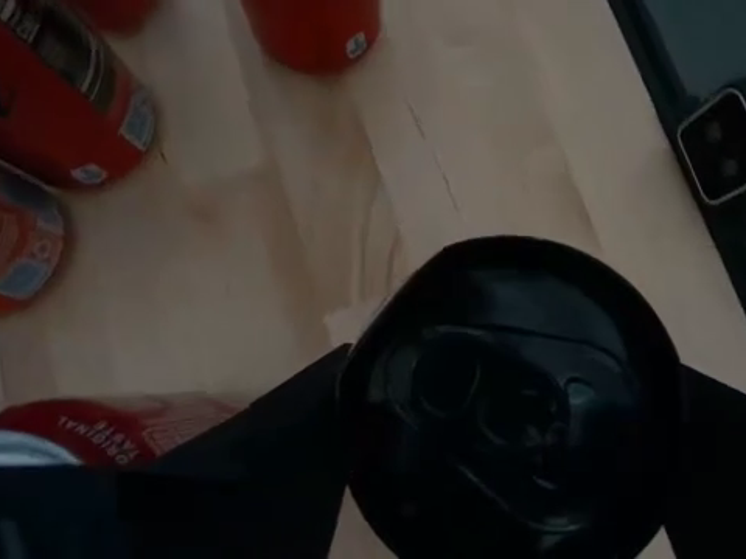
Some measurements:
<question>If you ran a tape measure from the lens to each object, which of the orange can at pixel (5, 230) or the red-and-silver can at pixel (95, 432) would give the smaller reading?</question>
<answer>The red-and-silver can.</answer>
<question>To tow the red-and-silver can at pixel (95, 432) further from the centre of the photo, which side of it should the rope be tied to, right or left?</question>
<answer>Left.</answer>
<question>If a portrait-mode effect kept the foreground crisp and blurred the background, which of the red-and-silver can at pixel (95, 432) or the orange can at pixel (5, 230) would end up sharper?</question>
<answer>The red-and-silver can.</answer>
